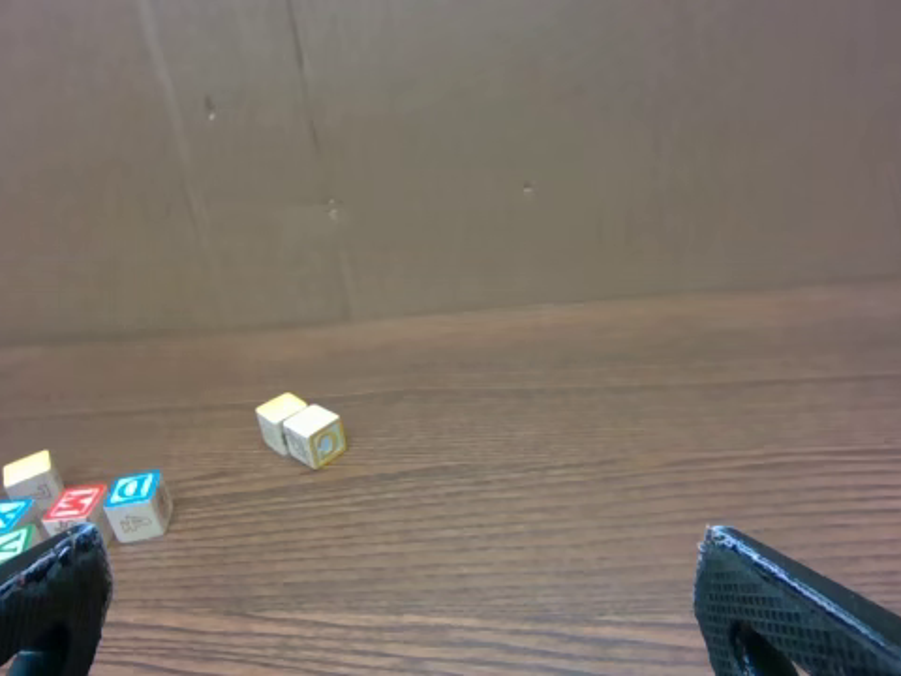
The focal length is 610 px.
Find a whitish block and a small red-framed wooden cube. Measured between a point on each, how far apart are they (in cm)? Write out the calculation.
Whitish block: pixel (314, 429), depth ≈ 42.5 cm
Small red-framed wooden cube: pixel (76, 509), depth ≈ 38.2 cm
Offset across the image ≈ 15.2 cm
Depth offset = 42.5 - 38.2 = 4.3 cm
Distance = √(offset across the image² + depth offset²) = √(15.2² + 4.3²) = 15.8 cm
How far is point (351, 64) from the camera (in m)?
0.55
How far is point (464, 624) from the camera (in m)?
0.30
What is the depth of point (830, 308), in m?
0.53
